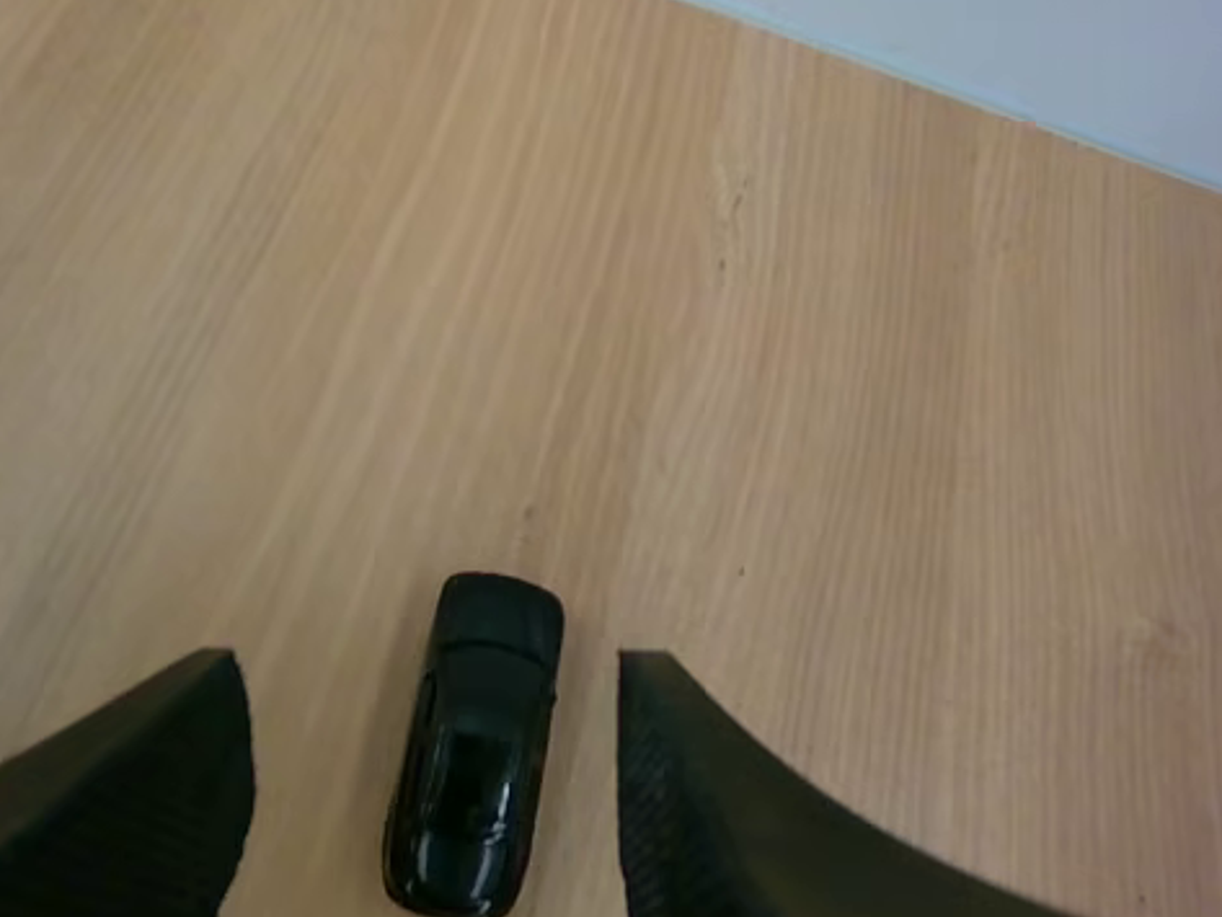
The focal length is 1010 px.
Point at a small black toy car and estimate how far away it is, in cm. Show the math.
Location: (471, 750)
Edge pixels: (410, 734), (544, 761)
Size in the image = √((544 - 410)² + (761 - 734)²) = 137 px
Physical size ≈ 2.6 cm
Distance = focal length · physical size / size in the image = 1010 · 2.6 / 137 = 19.2 cm
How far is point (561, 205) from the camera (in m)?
0.273
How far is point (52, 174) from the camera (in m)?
0.247
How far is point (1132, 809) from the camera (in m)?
0.232
